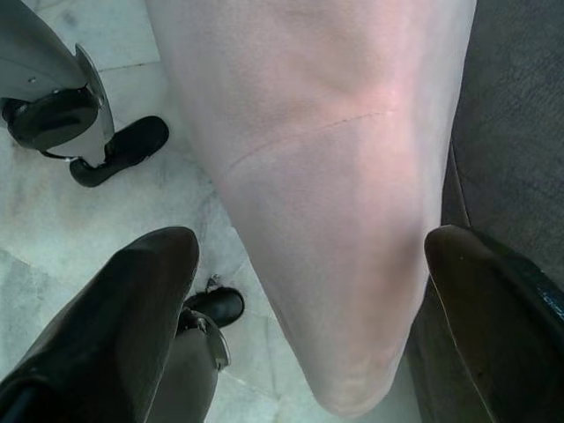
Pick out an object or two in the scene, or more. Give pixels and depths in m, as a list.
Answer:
- pale tiled floor (53, 229): 0.648 m

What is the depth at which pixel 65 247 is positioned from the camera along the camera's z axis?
0.65 meters

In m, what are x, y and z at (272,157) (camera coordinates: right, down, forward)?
(-0.003, -0.013, 0.093)

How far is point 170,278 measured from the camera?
81 mm

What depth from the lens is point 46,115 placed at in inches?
13.26

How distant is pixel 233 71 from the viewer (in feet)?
0.30

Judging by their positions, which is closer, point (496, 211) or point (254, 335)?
point (496, 211)

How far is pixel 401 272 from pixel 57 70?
0.35m

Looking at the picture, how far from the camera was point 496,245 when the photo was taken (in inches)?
3.20

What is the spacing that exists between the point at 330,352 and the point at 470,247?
0.05 metres

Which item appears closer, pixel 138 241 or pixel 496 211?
pixel 138 241

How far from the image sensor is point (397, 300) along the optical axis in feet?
0.33

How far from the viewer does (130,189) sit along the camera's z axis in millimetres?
658

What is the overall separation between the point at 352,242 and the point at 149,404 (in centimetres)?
5.8

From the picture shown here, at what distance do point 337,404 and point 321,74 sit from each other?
0.10 m

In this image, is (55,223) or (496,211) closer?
(496,211)

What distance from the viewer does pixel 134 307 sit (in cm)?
6.5

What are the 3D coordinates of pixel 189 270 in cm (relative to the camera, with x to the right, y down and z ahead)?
(-2.5, 1.7, 9.4)
